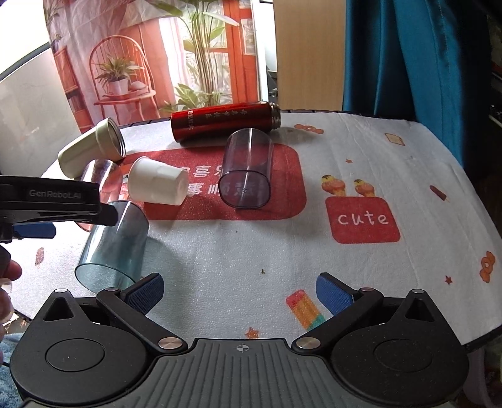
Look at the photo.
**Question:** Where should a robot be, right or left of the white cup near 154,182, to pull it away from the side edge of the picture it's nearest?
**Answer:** Right.

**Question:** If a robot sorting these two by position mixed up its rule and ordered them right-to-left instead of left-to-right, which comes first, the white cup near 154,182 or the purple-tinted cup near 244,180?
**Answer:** The purple-tinted cup.

